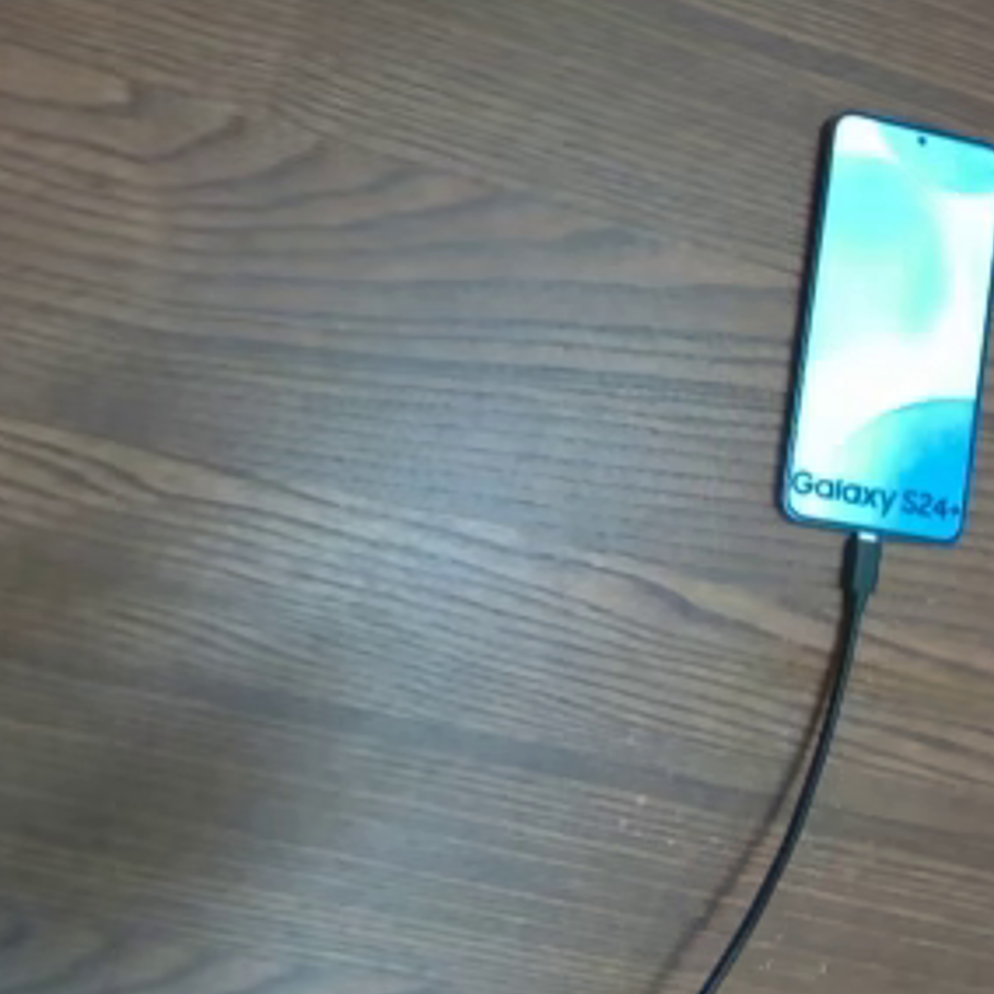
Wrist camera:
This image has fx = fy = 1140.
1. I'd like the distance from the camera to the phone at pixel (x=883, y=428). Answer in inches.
16.9 inches
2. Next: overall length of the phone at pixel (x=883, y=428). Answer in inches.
6.1 inches
